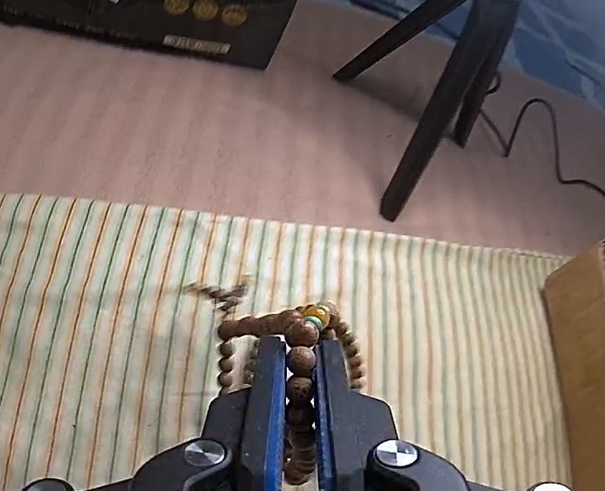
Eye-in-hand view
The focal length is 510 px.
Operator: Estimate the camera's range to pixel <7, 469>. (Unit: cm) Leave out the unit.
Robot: 17.7
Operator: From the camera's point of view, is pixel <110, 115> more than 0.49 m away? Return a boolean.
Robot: False
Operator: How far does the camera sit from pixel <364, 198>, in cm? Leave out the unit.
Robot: 33.5
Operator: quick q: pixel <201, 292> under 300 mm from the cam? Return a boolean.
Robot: True
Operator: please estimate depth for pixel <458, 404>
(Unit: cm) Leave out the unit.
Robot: 27.0
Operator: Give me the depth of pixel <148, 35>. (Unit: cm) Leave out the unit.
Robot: 32.5
